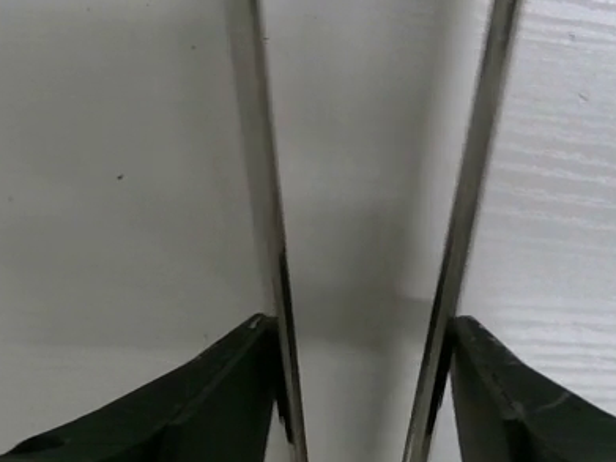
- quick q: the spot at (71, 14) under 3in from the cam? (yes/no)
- No.
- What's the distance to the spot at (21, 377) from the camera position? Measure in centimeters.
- Approximately 17.1cm.
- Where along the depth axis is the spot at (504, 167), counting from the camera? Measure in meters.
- Approximately 0.142m.
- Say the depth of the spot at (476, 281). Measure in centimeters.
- Approximately 15.0cm.
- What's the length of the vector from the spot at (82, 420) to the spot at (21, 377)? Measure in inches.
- Approximately 3.7in.
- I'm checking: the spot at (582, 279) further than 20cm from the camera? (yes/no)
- No.
